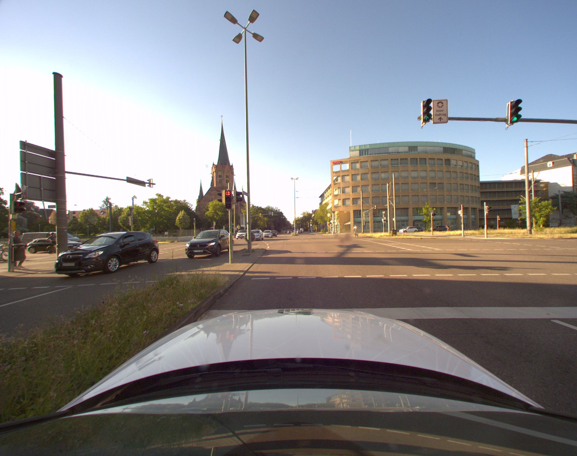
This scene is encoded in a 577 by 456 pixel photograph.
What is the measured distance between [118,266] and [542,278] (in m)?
14.4

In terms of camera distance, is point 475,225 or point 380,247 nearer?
point 380,247

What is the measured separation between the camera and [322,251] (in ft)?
42.9

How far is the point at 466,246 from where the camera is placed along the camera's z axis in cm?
1465

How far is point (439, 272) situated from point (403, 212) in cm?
6181

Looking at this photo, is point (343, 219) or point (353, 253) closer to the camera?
point (353, 253)

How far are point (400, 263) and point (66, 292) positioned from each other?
10.7m

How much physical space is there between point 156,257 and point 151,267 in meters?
1.99

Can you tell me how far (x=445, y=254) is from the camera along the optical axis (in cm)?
1077

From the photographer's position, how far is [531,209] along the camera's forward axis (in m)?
28.7

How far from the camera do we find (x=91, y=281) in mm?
7065

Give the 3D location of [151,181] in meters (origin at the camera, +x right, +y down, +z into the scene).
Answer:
(-14.12, -4.46, 21.60)

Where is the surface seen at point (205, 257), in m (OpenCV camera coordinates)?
(-4.95, 1.72, 12.23)

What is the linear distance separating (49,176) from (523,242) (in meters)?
32.9

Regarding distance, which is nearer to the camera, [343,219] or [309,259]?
[309,259]

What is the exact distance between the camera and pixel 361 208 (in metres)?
63.2

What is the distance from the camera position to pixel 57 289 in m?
6.41

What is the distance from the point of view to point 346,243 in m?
18.4

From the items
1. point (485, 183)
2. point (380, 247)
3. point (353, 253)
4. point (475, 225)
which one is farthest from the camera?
point (485, 183)

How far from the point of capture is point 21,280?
316 inches

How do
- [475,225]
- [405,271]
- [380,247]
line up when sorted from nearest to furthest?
[405,271] → [380,247] → [475,225]

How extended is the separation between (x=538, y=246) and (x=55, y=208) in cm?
3083

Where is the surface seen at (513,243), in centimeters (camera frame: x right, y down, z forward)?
(1581, 122, 1543)
